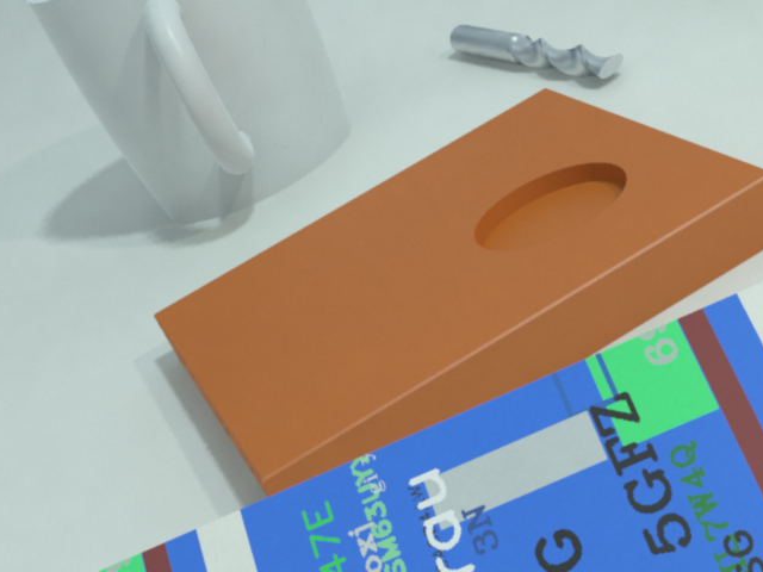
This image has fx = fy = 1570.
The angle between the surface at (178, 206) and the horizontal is 81 deg.
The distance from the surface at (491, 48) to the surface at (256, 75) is 8 centimetres.
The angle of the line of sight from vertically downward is 67 deg.
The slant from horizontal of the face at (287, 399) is 0 deg.
